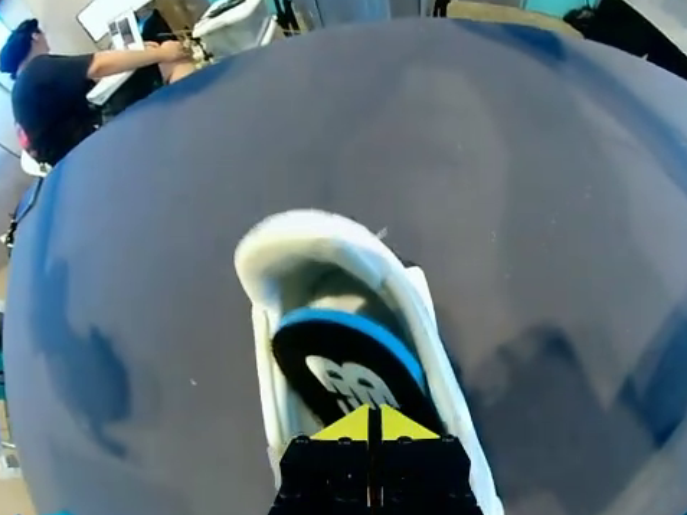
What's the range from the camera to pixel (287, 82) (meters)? 0.284
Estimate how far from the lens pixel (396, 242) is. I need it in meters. 0.207
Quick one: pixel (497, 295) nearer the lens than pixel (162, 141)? yes
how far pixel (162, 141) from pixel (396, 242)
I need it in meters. 0.304
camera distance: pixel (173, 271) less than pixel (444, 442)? no
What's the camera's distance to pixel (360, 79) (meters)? 0.265
